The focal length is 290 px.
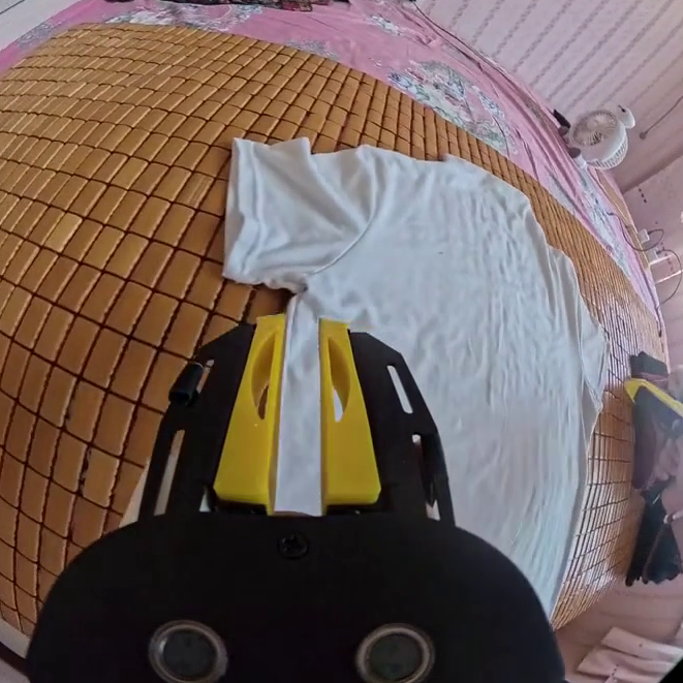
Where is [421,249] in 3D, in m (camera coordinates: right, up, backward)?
(0.086, 0.095, -0.293)

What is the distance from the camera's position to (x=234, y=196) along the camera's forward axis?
0.218 meters

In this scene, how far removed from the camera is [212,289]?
200 mm

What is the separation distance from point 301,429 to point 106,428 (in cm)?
13.7

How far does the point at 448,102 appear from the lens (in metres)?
0.453

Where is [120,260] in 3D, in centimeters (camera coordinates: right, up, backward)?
(-16.7, 5.9, -17.3)

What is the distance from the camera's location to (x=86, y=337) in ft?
0.500

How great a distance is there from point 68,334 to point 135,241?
89mm

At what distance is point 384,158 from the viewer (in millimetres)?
308

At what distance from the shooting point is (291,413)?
0.206m

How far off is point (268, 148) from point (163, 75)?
207 millimetres

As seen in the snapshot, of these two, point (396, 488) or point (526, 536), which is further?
point (526, 536)

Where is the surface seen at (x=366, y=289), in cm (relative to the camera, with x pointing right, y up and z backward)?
(2.2, 4.5, -25.3)

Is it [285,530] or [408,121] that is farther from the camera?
[408,121]

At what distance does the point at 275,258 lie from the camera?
22.4 cm

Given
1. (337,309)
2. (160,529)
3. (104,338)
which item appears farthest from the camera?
(337,309)

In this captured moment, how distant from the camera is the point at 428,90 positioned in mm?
439

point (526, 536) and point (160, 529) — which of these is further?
point (526, 536)

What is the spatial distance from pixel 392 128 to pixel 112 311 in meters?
0.404

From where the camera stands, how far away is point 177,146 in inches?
8.24

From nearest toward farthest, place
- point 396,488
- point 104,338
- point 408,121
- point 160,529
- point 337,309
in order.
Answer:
point 160,529, point 396,488, point 104,338, point 337,309, point 408,121

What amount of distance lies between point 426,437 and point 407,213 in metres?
0.281

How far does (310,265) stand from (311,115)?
0.214 m
